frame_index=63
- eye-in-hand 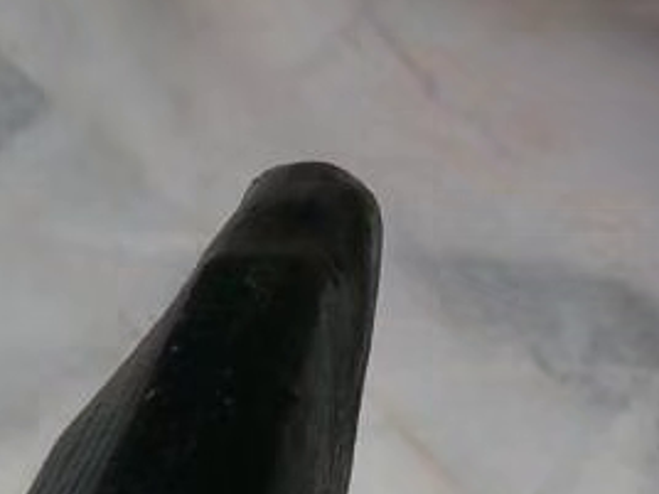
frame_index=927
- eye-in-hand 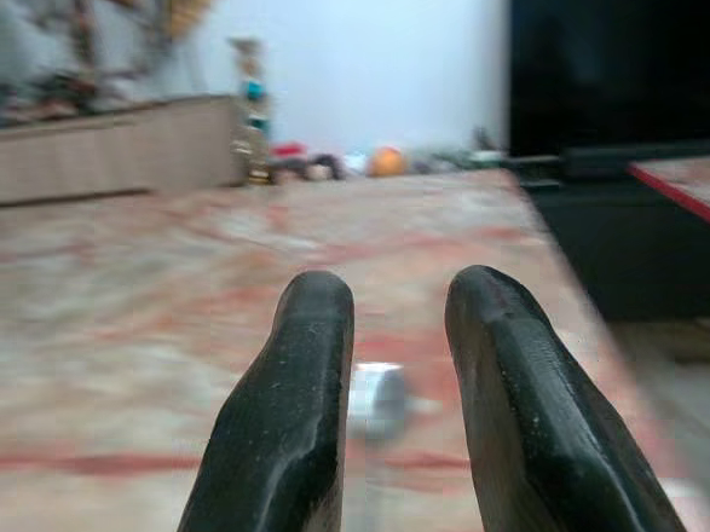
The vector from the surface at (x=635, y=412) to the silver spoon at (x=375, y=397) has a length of six inches.
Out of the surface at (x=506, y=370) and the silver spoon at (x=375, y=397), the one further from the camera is the silver spoon at (x=375, y=397).
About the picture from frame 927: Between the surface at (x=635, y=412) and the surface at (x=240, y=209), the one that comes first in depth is the surface at (x=635, y=412).
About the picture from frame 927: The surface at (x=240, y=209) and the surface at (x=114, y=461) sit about twenty-four inches from each other.
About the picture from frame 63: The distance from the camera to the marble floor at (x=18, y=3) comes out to thirty-two inches.
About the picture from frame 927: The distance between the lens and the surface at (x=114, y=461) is eleven inches.
